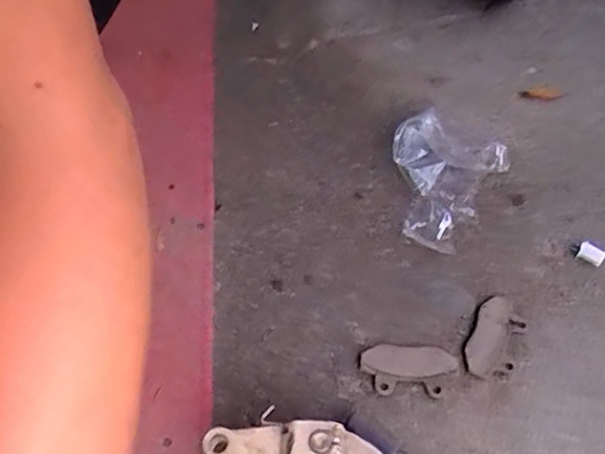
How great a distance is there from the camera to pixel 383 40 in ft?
2.194

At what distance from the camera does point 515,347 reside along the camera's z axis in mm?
430

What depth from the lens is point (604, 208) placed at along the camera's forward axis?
49.1 centimetres

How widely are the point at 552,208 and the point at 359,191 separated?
171 millimetres

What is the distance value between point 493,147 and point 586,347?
0.576ft

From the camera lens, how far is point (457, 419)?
406mm

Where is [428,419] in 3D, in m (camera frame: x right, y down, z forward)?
(0.092, 0.141, 0.408)

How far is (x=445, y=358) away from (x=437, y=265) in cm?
8.5

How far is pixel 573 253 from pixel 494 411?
0.500 feet

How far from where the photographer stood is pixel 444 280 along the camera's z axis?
0.469 metres

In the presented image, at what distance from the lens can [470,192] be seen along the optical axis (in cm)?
50.5

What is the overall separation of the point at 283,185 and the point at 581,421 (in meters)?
0.317

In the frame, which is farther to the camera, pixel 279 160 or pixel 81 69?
pixel 279 160

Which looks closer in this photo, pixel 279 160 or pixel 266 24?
pixel 279 160

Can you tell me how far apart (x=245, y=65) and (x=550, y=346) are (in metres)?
0.435

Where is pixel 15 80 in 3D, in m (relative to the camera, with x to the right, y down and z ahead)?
(-0.094, -0.048, 0.183)

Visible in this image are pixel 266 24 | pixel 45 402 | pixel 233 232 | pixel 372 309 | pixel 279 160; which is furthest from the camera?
pixel 266 24

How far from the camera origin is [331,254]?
488mm

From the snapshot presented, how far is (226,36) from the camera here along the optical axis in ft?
2.184

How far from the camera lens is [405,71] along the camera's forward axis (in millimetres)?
649

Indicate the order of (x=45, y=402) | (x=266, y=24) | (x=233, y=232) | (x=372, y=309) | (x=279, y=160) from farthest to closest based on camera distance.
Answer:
(x=266, y=24) → (x=279, y=160) → (x=233, y=232) → (x=372, y=309) → (x=45, y=402)

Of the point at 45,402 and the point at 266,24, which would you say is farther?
the point at 266,24

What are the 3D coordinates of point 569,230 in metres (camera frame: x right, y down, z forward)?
(0.231, 0.003, 0.483)
